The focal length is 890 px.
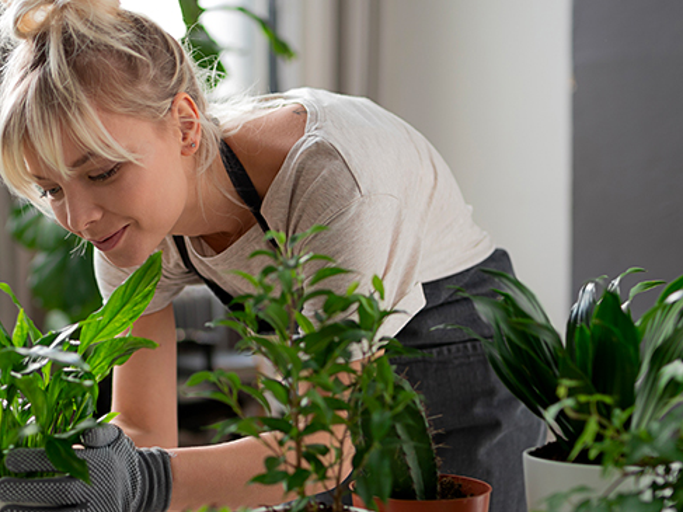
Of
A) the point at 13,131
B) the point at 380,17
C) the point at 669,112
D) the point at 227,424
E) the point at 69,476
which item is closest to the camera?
the point at 227,424

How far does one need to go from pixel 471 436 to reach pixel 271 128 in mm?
488

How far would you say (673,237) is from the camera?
6.82 feet

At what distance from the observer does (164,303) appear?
1.19m

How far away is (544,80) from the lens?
2685mm

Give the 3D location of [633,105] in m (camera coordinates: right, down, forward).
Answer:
(0.68, -0.35, 2.15)

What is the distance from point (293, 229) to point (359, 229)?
98 mm

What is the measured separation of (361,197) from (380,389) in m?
0.37

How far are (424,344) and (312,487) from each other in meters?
0.64

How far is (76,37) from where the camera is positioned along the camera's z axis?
90 centimetres

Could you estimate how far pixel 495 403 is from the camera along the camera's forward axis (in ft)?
3.93

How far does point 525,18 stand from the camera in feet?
8.99

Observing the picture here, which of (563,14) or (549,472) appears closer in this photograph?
(549,472)

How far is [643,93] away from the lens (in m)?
2.13

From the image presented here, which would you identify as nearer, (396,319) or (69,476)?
(69,476)

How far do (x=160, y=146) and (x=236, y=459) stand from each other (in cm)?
36

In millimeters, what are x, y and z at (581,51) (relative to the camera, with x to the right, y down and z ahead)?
(591, -508, 2275)

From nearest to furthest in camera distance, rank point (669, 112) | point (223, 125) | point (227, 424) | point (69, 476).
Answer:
point (227, 424) → point (69, 476) → point (223, 125) → point (669, 112)

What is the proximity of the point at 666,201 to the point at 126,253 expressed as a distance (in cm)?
146

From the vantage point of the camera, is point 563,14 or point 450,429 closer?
point 450,429

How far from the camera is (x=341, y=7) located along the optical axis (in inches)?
124

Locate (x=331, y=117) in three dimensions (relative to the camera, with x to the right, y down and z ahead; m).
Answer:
(-0.01, -0.16, 1.04)

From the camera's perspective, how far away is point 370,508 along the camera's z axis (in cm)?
61
